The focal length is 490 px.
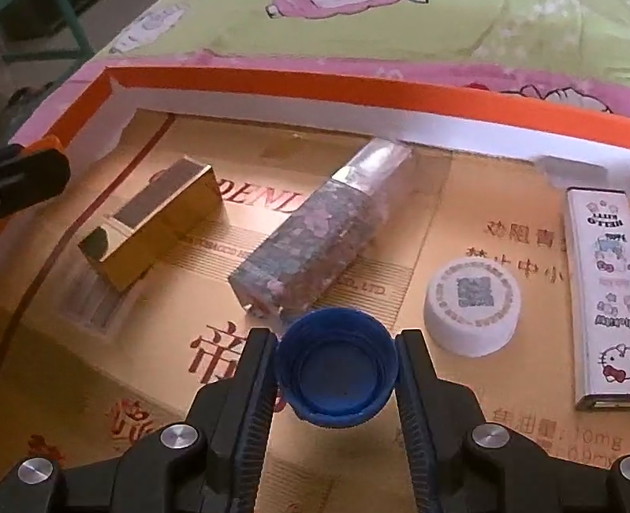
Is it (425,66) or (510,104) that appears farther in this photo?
(425,66)

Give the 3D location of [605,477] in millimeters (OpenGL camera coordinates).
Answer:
(51, -41, -70)

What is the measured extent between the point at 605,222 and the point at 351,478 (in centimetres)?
11.6

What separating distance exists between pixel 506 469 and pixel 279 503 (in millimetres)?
79

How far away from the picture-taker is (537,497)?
6.4cm

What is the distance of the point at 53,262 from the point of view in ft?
0.645

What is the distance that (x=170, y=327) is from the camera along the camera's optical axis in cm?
16.7

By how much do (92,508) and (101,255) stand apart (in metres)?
0.114

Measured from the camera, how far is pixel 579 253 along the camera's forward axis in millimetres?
140

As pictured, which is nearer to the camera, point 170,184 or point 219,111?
point 170,184

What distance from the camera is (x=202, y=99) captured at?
0.229 meters

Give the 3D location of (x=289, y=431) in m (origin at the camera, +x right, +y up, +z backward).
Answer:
(-0.008, -0.052, -0.139)

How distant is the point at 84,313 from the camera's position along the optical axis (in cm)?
17.8

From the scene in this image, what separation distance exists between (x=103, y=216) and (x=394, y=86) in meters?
0.139

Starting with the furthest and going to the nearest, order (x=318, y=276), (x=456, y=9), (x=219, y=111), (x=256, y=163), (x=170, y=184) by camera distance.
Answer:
1. (x=456, y=9)
2. (x=219, y=111)
3. (x=256, y=163)
4. (x=170, y=184)
5. (x=318, y=276)

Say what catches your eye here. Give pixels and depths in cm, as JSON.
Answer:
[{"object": "white round cap", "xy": [473, 301], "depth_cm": 13.8}, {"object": "tall white rectangular carton", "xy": [613, 297], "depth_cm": 12.9}]

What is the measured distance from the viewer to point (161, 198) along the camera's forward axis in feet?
0.593

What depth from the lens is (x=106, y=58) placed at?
0.316 m
